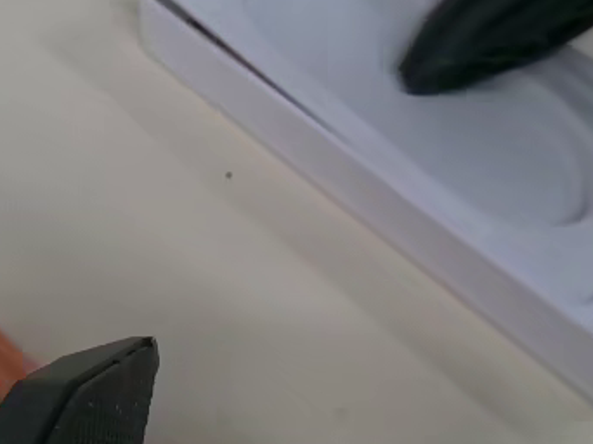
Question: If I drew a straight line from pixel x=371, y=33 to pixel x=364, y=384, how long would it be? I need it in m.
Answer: Around 0.117 m.

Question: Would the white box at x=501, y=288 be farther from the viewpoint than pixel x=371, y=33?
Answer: No.

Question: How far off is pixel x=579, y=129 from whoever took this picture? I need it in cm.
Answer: Around 20.9 cm.

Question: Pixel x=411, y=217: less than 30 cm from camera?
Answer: Yes.

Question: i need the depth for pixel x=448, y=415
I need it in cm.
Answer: Around 16.1 cm.

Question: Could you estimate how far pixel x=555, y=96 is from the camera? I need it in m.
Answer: Around 0.217 m.

